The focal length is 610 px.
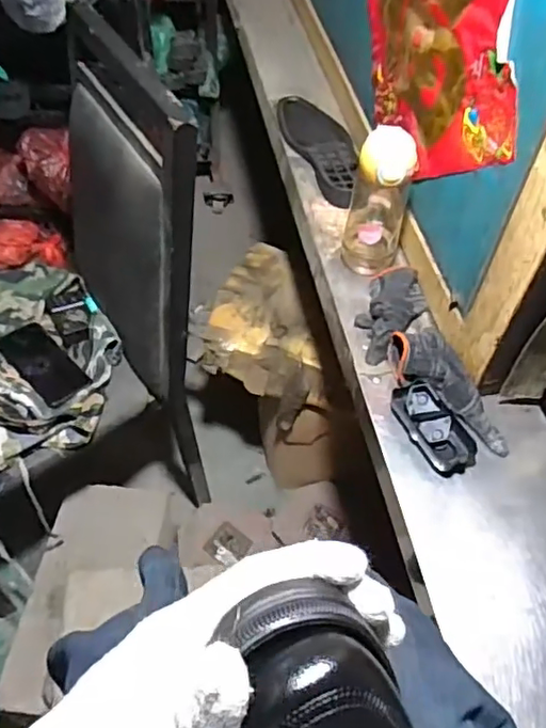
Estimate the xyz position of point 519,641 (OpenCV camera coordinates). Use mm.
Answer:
(229, 257, 555)

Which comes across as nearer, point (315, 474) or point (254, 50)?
point (254, 50)

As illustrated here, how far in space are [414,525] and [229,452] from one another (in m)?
0.885

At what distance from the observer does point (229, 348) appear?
43.59 inches

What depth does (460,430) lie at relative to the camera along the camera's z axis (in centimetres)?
67.0

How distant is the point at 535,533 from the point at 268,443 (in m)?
0.785

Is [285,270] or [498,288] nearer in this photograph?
[498,288]

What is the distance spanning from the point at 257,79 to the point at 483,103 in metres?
0.655

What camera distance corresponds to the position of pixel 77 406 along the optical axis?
0.962 m

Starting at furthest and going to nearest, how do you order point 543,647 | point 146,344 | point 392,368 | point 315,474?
1. point 315,474
2. point 146,344
3. point 392,368
4. point 543,647

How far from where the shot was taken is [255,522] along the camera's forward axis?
4.253ft

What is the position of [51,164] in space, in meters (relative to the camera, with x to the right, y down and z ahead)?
(-0.445, -0.400, 1.261)

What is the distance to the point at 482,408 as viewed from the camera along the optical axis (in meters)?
0.694

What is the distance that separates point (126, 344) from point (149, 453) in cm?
42.9

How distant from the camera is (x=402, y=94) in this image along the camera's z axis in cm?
81.5

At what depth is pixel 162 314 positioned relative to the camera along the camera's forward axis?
90.8 centimetres

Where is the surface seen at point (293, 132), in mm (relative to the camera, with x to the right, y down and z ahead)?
(36, -389, 1040)

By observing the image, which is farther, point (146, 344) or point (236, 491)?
point (236, 491)

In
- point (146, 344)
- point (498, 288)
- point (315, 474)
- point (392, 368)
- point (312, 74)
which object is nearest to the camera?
point (498, 288)

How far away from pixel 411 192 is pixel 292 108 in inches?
14.56

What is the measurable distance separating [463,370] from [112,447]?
2.830 ft

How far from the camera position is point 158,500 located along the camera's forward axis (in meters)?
1.170

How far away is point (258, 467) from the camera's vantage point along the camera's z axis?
4.756 ft
